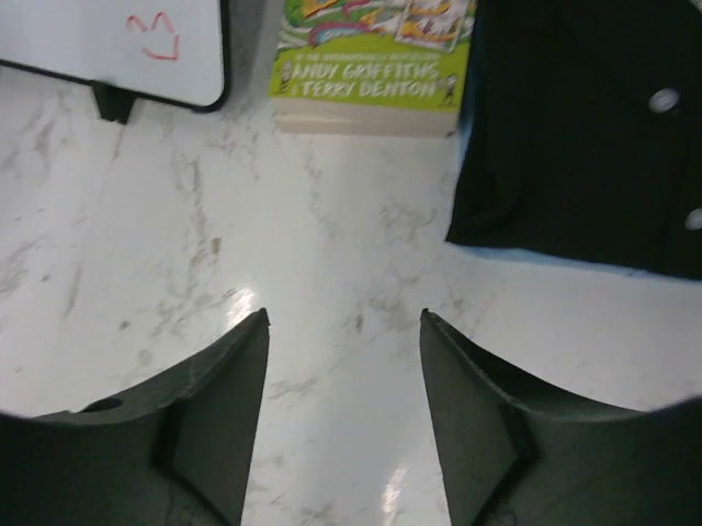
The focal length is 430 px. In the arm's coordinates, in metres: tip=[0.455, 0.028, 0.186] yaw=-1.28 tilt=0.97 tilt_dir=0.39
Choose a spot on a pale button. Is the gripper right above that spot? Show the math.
Pale button: at (666, 98)
Where the gripper would land: (379, 314)
Error right in the image ~ 0.168 m
Error up in the image ~ 0.122 m
Image right, in the arm's axes = (cos(yaw), sin(yaw)) = (cos(-1.28), sin(-1.28)) = (0.287, -0.958)
Image up, in the arm's axes = (-sin(yaw), cos(yaw)) = (0.958, 0.287)
Move = error right * image right + error up * image up = 0.168 * (0.287, -0.958) + 0.122 * (0.958, 0.287) = (0.165, -0.126) m
Goal = tip + move = (0.455, 0.028) + (0.165, -0.126) = (0.620, -0.098) m
Length of the move = sqrt(0.165**2 + (-0.126)**2) = 0.208 m
Lined up (within 0.02 m)? 0.208 >= 0.02, so no
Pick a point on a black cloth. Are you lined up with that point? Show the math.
Black cloth: at (584, 163)
Where the gripper would land: (379, 314)
Error right in the image ~ 0.130 m
Error up in the image ~ 0.093 m
Image right, in the arm's axes = (cos(yaw), sin(yaw)) = (cos(-1.28), sin(-1.28)) = (0.287, -0.958)
Image up, in the arm's axes = (-sin(yaw), cos(yaw)) = (0.958, 0.287)
Move = error right * image right + error up * image up = 0.130 * (0.287, -0.958) + 0.093 * (0.958, 0.287) = (0.126, -0.098) m
Goal = tip + move = (0.455, 0.028) + (0.126, -0.098) = (0.581, -0.070) m
Length of the move = sqrt(0.126**2 + (-0.098)**2) = 0.160 m
Lined up (within 0.02 m)? 0.160 >= 0.02, so no
